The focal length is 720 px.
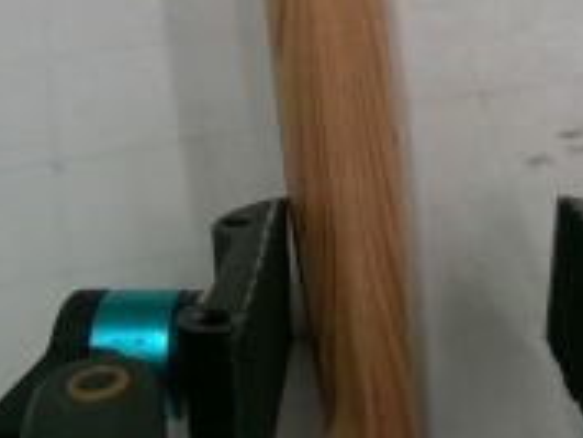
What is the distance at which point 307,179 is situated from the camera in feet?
0.31

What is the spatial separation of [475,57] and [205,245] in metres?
0.06

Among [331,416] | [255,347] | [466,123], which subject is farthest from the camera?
[466,123]

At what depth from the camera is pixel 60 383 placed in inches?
2.61

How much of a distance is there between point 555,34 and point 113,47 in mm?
79

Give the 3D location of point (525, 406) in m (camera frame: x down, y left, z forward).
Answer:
(0.028, -0.035, 0.105)

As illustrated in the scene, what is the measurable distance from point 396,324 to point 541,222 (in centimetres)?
3.3

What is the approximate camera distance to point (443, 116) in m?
0.12

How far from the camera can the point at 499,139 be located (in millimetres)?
120

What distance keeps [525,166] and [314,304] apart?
4.9 centimetres

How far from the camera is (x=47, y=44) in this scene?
12.8 centimetres

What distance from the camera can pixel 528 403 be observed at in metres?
0.10

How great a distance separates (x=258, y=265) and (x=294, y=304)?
20mm

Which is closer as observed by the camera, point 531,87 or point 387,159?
point 387,159

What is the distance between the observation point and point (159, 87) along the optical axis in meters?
0.12

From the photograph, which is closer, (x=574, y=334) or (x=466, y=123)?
(x=574, y=334)

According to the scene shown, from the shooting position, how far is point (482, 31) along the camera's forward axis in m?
0.13

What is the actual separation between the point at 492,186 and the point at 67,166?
7.0cm

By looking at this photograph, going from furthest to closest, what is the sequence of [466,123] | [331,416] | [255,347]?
[466,123], [331,416], [255,347]

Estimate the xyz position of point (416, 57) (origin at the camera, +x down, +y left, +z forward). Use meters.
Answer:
(-0.029, -0.022, 0.126)

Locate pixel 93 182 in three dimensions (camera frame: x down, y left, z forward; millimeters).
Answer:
(-6, 32, 119)

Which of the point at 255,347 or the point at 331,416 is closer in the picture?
the point at 255,347

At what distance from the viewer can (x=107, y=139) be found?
0.399ft
